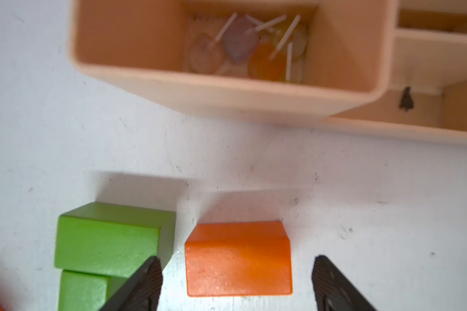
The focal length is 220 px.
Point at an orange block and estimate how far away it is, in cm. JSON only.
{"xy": [238, 255], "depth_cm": 12.2}
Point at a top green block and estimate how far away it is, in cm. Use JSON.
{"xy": [109, 236], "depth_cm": 12.4}
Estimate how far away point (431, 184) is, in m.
0.144
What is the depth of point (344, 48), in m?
0.077
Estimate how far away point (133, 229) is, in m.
0.123
